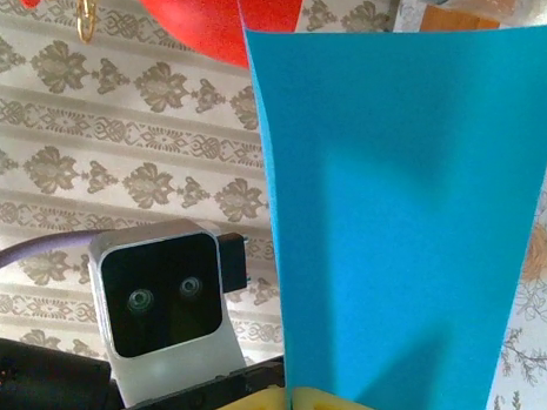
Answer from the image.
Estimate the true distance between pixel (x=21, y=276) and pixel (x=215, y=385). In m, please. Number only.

0.627

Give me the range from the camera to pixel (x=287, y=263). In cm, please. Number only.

9.6

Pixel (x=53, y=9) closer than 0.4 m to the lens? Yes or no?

no

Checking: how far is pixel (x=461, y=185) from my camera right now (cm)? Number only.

9.5

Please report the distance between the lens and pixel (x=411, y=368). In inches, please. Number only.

4.4

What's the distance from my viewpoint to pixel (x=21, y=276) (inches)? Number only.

26.9

